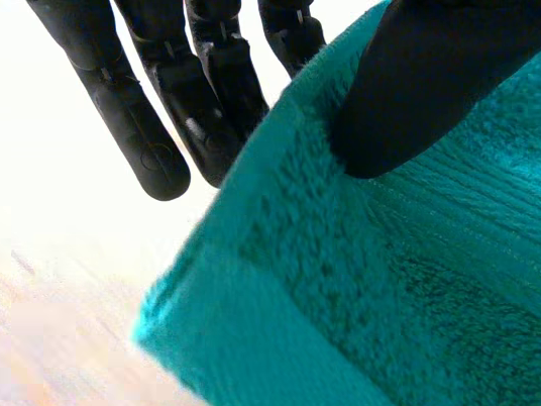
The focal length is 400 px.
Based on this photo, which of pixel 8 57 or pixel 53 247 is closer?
pixel 53 247

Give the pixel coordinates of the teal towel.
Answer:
(410, 301)

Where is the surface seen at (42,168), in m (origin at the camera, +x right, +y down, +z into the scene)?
(-0.343, -0.053, 0.593)

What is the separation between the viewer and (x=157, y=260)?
0.520 meters

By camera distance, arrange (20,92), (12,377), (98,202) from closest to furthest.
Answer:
(12,377) < (98,202) < (20,92)

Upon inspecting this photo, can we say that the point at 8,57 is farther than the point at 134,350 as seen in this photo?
Yes

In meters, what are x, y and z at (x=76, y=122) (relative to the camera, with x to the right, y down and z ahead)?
(-0.313, -0.130, 0.633)

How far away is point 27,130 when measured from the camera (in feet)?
2.059

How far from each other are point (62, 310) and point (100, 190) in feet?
0.564

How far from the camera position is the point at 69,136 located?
0.619 metres

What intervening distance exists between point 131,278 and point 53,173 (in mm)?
218

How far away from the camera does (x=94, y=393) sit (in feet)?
1.472

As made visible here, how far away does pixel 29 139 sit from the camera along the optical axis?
2.030 feet

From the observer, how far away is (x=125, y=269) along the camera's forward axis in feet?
1.691

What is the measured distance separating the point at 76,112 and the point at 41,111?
2.32 inches

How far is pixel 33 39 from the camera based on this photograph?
0.728 metres

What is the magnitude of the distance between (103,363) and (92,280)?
0.344 feet

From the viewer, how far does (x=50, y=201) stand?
56.5 centimetres
